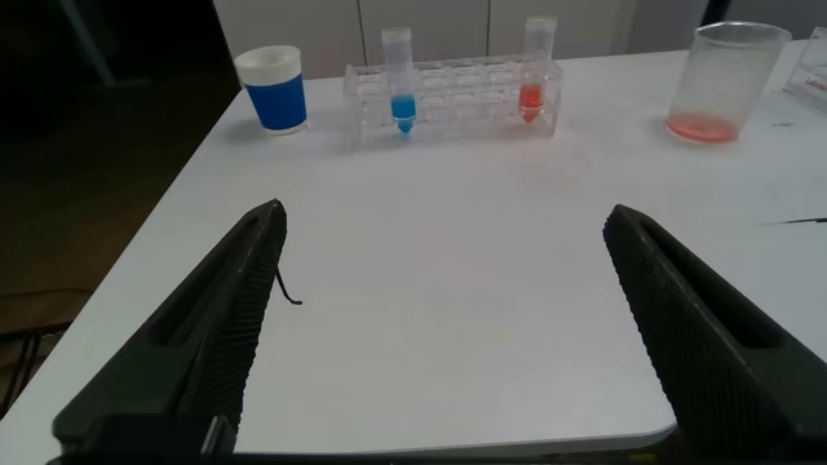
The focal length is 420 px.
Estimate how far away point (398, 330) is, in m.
0.29
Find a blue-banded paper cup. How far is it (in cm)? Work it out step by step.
Location: (268, 66)
Edges: (265, 46), (275, 134)
Size in the image = sqrt((275 - 265)^2 + (134 - 46)^2) = 89 px
Real size ≈ 10.7 cm
Distance = focal length * real size / size in the image = 420 * 10.7 / 89 = 50.5 cm
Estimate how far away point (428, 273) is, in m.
0.33
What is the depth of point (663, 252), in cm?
9.6
